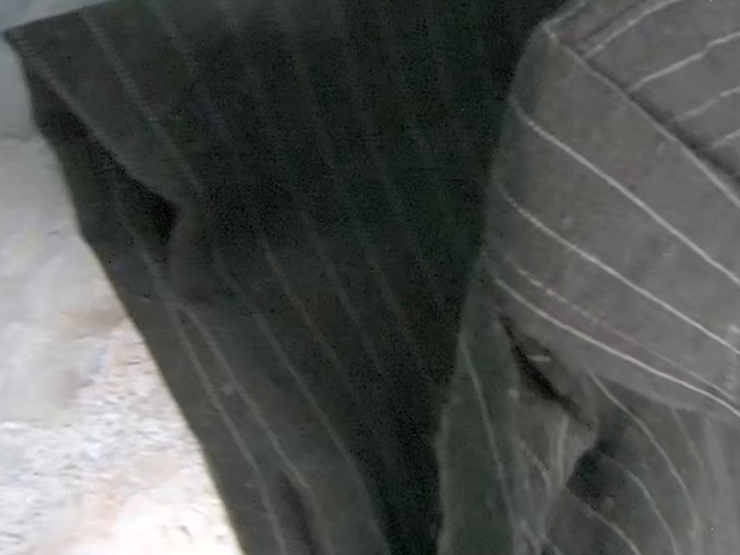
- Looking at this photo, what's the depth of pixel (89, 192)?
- 170 mm.
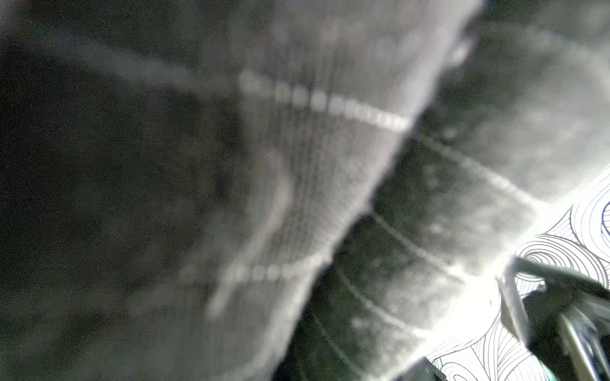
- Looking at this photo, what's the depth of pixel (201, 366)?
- 62 mm.
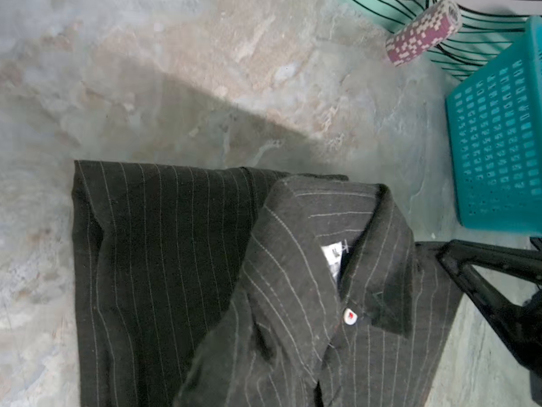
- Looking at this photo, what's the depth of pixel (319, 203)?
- 201 mm.
